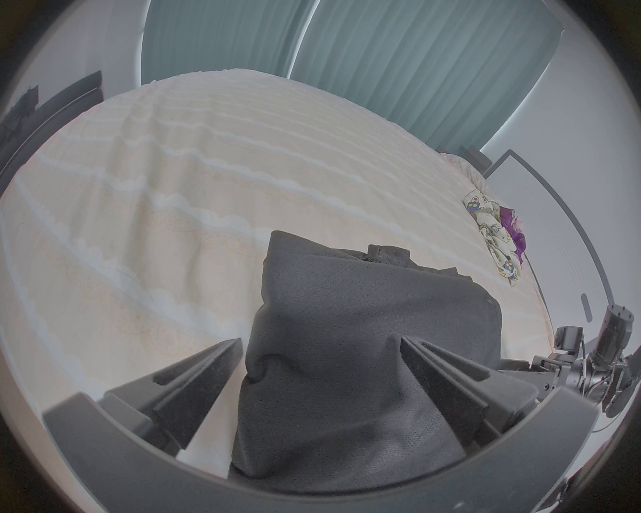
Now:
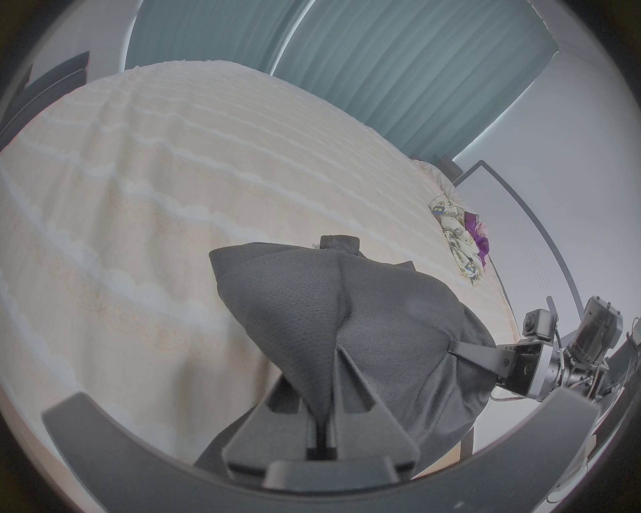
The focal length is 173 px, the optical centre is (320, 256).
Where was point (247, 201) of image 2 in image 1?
[289, 211]
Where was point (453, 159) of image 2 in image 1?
[480, 150]
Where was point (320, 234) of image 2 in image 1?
[366, 243]
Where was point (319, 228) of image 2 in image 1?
[362, 235]
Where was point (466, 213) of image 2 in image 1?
[501, 208]
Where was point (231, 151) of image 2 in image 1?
[265, 158]
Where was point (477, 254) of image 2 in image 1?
[514, 252]
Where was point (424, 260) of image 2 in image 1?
[464, 261]
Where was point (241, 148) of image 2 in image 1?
[274, 154]
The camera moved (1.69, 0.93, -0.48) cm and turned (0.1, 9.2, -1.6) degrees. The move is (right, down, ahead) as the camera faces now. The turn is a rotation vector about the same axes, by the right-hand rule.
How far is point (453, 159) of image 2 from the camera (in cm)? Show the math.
Same point in image 1: (480, 150)
Lens distortion: too large to triangulate
Depth by eye: about 132.6 cm
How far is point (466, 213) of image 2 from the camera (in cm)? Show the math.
Same point in image 1: (501, 208)
Lens distortion: too large to triangulate
Depth by eye: about 46.7 cm
